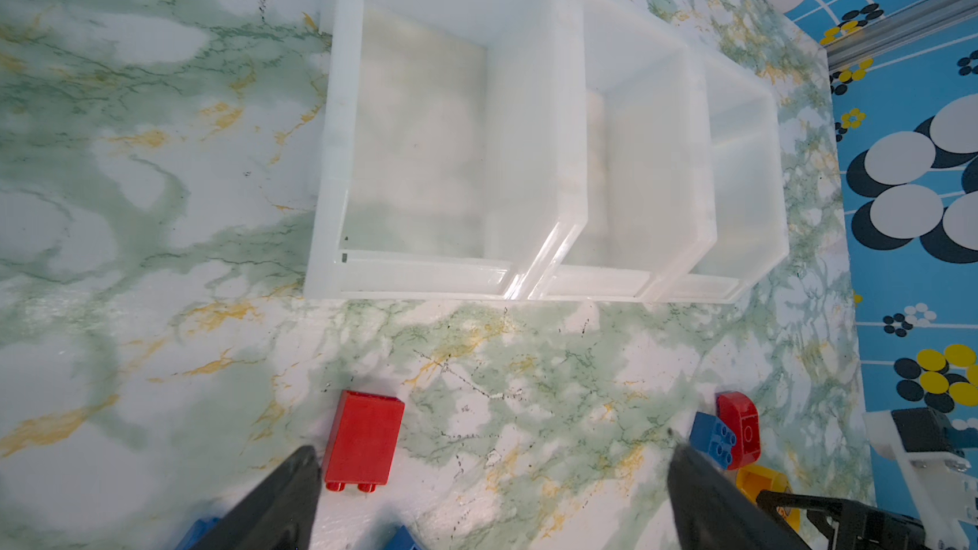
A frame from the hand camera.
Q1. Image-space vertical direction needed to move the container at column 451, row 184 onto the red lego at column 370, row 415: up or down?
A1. Down.

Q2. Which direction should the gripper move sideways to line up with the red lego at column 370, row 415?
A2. Left.

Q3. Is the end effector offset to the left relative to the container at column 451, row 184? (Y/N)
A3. N.

